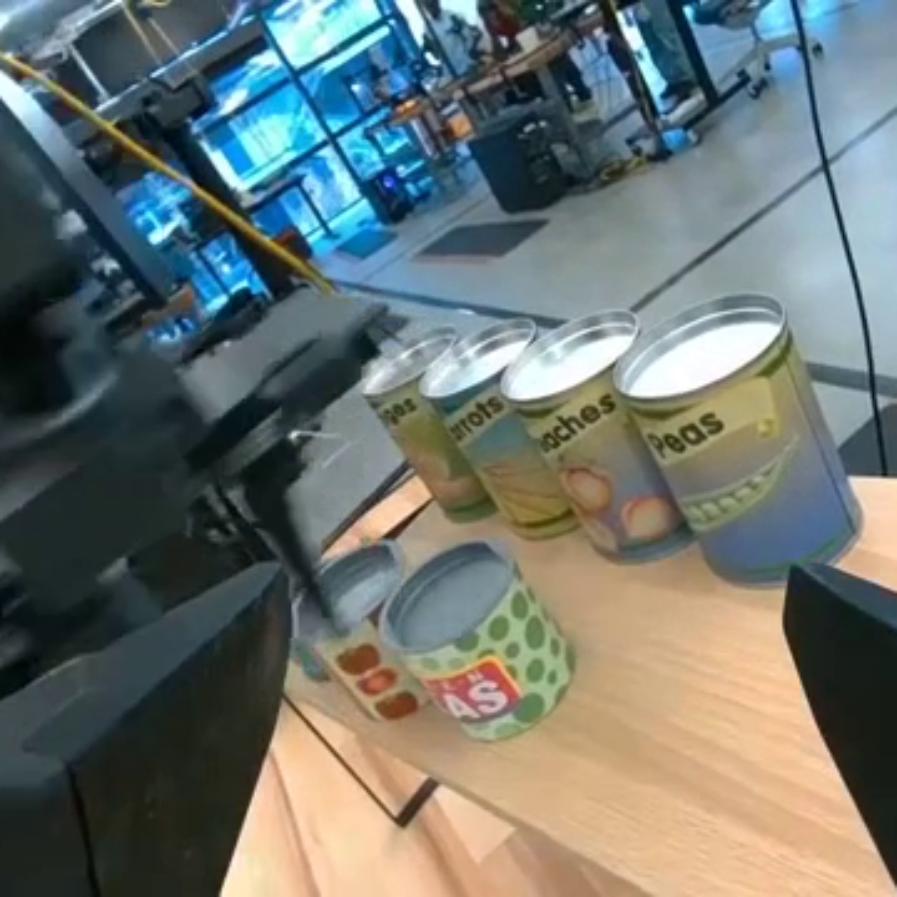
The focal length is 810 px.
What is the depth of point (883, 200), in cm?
289.6
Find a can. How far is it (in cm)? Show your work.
Pixel: (731, 449)
Edge pixels: (664, 476), (820, 408)
Span in the image = √((820 − 664)² + (476 − 408)²) = 170 px
True span ≈ 6.2 cm
Depth = focal length × true span ÷ span in the image = 810 × 6.2 ÷ 170 = 29.5 cm
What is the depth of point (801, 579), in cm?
10.7
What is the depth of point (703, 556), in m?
0.363
